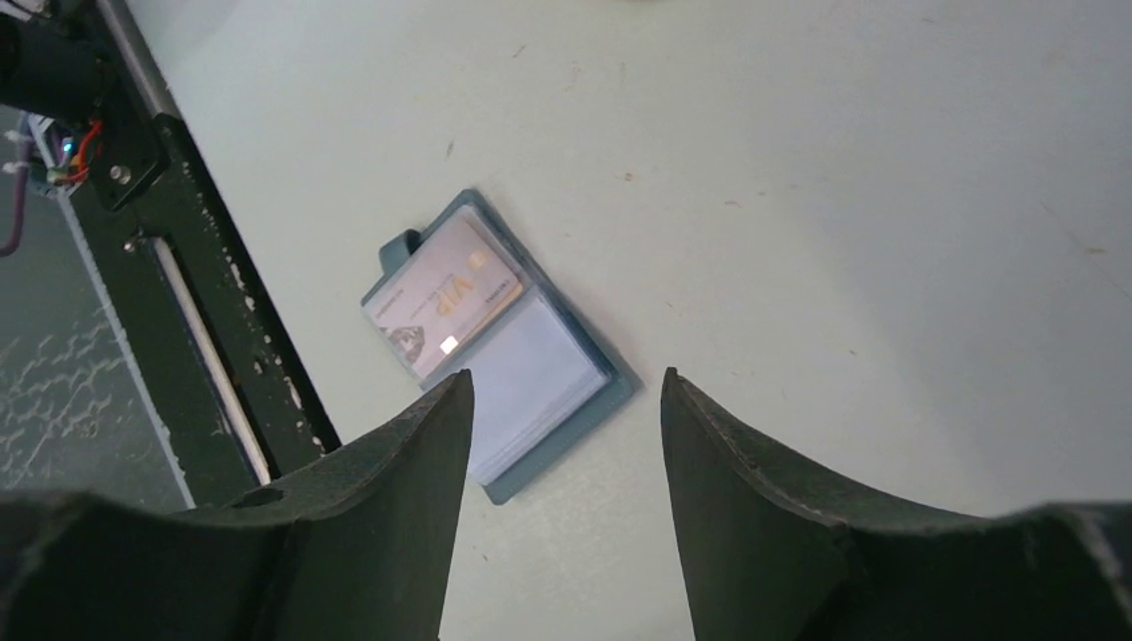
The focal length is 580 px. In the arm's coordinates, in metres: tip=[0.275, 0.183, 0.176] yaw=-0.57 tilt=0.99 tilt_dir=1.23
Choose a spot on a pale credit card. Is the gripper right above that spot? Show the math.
Pale credit card: pixel (458, 286)
Going straight down, the gripper lands at: (668, 369)
Error right in the picture ~ -0.119 m
Error up in the picture ~ 0.046 m
Picture right, in the arm's axes = (cos(yaw), sin(yaw)) = (cos(-0.57), sin(-0.57)) = (0.842, -0.540)
Picture up, in the arm's axes = (-sin(yaw), cos(yaw)) = (0.540, 0.842)
Move = error right * picture right + error up * picture up = -0.119 * (0.842, -0.540) + 0.046 * (0.540, 0.842) = (-0.075, 0.103) m
Target = tip + move = (0.275, 0.183) + (-0.075, 0.103) = (0.200, 0.286) m
Distance to move = sqrt((-0.075)**2 + 0.103**2) = 0.127 m
Lined up (within 0.02 m)? 0.127 >= 0.02, so no
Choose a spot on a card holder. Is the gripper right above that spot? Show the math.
Card holder: pixel (555, 381)
Going straight down, the gripper lands at: (668, 369)
Error right in the picture ~ -0.058 m
Error up in the picture ~ -0.008 m
Picture right, in the arm's axes = (cos(yaw), sin(yaw)) = (cos(-0.57), sin(-0.57)) = (0.842, -0.540)
Picture up, in the arm's axes = (-sin(yaw), cos(yaw)) = (0.540, 0.842)
Move = error right * picture right + error up * picture up = -0.058 * (0.842, -0.540) + (-0.008) * (0.540, 0.842) = (-0.053, 0.025) m
Target = tip + move = (0.275, 0.183) + (-0.053, 0.025) = (0.222, 0.208) m
Distance to move = sqrt((-0.053)**2 + 0.025**2) = 0.059 m
Lined up (within 0.02 m)? 0.059 >= 0.02, so no
